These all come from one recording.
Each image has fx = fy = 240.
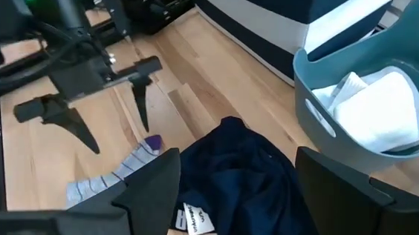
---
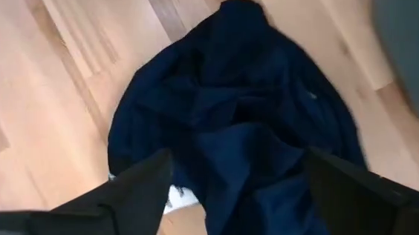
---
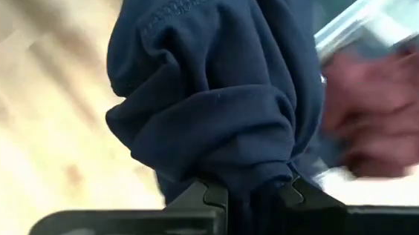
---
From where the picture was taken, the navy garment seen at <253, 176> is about 7.6 centimetres away.
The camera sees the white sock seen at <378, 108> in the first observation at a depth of 32.4 centimetres.
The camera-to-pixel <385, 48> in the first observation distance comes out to 40.1 centimetres.
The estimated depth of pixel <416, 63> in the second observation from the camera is 18.2 centimetres.
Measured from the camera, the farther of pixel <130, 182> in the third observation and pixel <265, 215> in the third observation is pixel <130, 182> in the third observation.
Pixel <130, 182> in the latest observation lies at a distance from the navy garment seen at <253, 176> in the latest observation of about 32.2 centimetres.
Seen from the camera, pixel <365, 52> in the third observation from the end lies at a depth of 39.3 centimetres.
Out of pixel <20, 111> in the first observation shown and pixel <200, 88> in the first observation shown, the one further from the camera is pixel <200, 88> in the first observation shown.
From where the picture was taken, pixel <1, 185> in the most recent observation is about 38.1 centimetres away.
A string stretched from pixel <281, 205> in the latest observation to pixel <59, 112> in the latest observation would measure 41.4 centimetres.
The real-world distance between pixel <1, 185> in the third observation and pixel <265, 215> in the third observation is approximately 46.4 centimetres.
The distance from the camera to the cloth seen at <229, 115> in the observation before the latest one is 15.4 centimetres.
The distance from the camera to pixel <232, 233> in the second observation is 15.4 centimetres.
